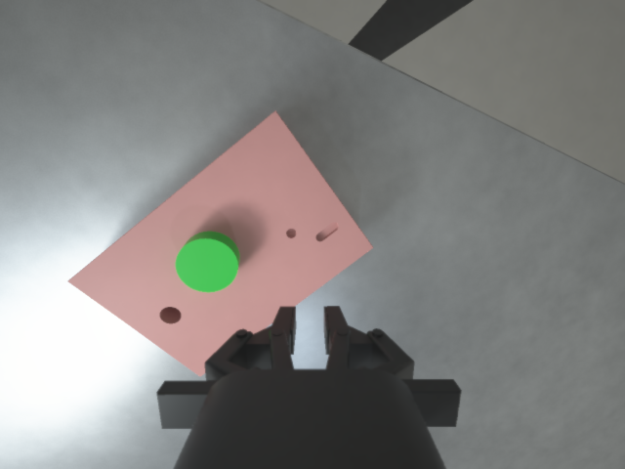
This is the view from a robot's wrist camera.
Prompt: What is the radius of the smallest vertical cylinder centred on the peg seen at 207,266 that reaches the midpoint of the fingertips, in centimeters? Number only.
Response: 6.5

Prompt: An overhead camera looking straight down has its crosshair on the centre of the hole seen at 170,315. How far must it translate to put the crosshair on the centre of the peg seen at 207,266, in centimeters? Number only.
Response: 6.3

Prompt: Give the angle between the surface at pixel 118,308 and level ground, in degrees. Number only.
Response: 0

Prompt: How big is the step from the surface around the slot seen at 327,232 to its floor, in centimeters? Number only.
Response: 0.4

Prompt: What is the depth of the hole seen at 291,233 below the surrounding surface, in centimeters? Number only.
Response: 0.4

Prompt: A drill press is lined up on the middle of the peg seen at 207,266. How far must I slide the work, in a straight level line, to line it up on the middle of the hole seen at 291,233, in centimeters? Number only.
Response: 6.6

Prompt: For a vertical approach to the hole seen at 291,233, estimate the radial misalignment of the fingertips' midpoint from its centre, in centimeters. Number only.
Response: 1.8

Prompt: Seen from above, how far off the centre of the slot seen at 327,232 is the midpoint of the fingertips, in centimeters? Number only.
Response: 3.3

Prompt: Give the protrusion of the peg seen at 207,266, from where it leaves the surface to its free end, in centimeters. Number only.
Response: 1.7

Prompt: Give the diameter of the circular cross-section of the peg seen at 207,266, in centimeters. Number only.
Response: 4.4

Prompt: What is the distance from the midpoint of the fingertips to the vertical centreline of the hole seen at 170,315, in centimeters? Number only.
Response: 11.4

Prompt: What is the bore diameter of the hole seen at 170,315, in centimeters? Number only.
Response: 1.7

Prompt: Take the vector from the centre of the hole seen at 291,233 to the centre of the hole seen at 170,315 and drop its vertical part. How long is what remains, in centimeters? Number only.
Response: 12.2

